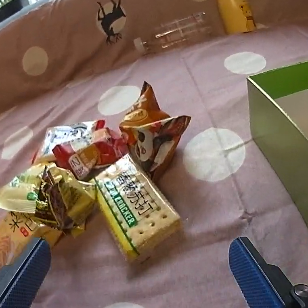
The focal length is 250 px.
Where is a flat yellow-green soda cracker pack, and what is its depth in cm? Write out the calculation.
Pixel: (139, 214)
Endpoints: (109, 225), (157, 187)
Apparent size = sqrt((157 - 109)^2 + (225 - 187)^2) = 61 px
Physical size: about 5.4 cm
Distance = focal length * physical size / apparent size = 250 * 5.4 / 61 = 22.1 cm
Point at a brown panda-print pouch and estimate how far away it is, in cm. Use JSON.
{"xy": [155, 137], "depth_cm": 22.5}
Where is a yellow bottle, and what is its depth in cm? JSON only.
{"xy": [232, 4], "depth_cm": 39.4}
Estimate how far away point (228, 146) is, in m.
0.247
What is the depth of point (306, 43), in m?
0.326
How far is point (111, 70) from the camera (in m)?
0.461
